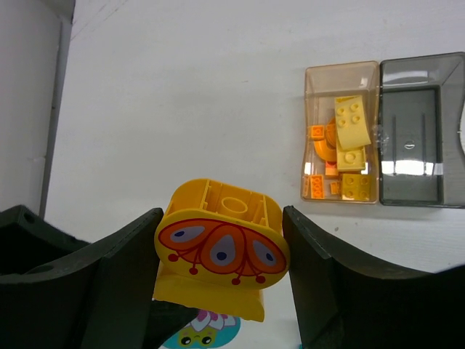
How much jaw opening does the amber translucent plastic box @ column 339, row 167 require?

9.0 centimetres

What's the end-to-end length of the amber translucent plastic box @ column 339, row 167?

16.0 centimetres

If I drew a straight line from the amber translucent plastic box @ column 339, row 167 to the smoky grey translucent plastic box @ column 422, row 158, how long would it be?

10.2 centimetres

